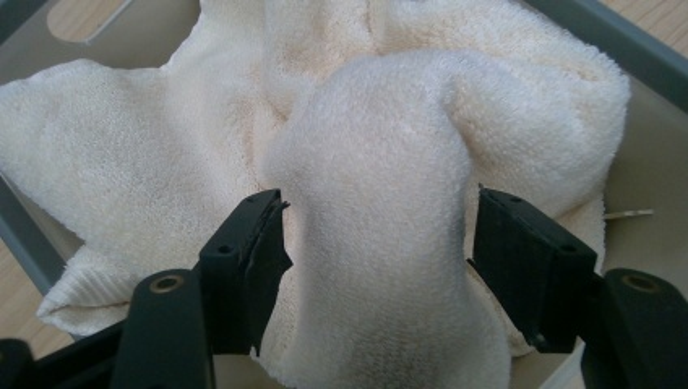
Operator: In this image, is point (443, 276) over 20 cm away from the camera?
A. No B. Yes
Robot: A
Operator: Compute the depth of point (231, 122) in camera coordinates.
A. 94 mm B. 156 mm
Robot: B
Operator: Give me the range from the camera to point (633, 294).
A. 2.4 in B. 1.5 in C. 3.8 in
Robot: A
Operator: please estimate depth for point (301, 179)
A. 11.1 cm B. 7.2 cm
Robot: A
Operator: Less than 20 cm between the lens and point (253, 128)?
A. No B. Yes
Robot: B
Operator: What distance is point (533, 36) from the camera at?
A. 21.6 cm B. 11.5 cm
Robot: B
